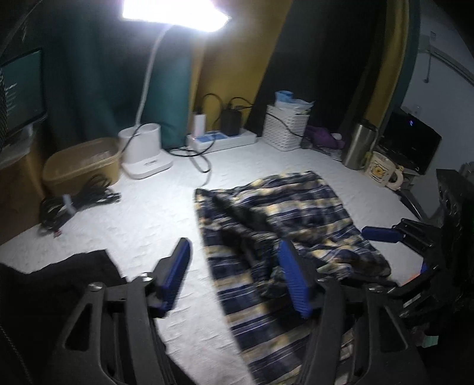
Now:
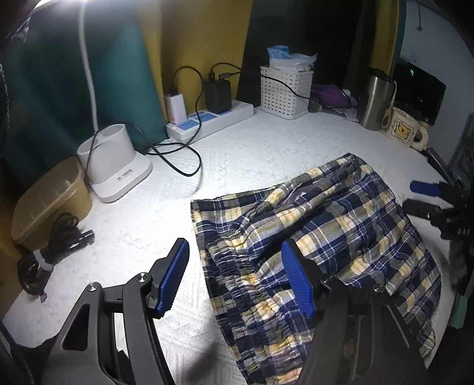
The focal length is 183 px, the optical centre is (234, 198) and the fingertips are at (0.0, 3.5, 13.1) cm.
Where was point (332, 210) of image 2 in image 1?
[292, 197]
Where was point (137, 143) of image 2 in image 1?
[164, 143]
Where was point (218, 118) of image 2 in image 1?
[228, 139]
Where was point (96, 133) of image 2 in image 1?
[138, 125]
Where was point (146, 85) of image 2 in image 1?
[182, 101]
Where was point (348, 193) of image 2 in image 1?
[307, 193]
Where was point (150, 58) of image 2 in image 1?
[190, 82]
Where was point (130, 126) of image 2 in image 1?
[164, 128]
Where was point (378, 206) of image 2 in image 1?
[327, 204]
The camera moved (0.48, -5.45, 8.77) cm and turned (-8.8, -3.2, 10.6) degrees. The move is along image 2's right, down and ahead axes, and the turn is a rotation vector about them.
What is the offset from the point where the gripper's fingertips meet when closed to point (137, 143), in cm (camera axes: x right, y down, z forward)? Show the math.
Same point in image 1: (164, 143)
Lens distortion: too large to triangulate
Depth by eye ≈ 27.5 cm
Right of the camera ≈ -16.8 cm
Down from the camera ≈ -9.5 cm
From the fingertips = (right, down, depth) − fingertips = (-16.8, -9.5, 27.5) − (0.0, 3.5, 13.1) = (-16.8, -13.0, 14.4) cm
Between the fingers? no
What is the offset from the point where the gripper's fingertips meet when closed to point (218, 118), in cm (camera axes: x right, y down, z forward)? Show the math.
Same point in image 1: (228, 139)
Lens distortion: too large to triangulate
Depth by eye ≈ 31.9 cm
Right of the camera ≈ -3.1 cm
Down from the camera ≈ -15.0 cm
From the fingertips = (right, down, depth) − fingertips = (-3.1, -15.0, 31.9) − (0.0, 3.5, 13.1) = (-3.1, -18.5, 18.8) cm
Between the fingers? no
